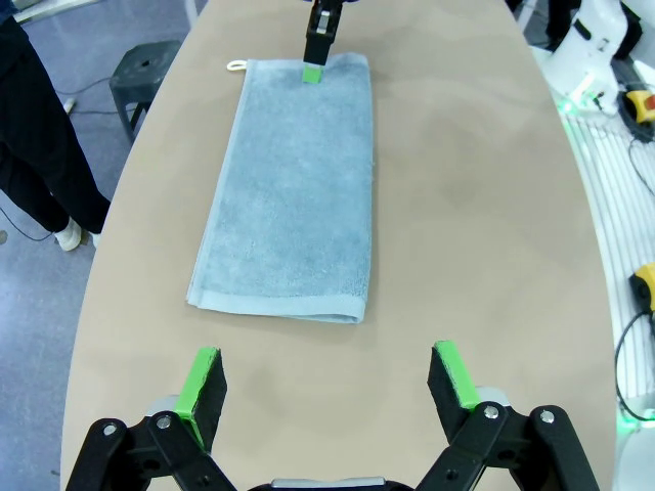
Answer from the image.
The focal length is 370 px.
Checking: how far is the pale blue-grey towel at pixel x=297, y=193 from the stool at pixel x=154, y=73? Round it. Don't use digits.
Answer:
One hundred nine centimetres
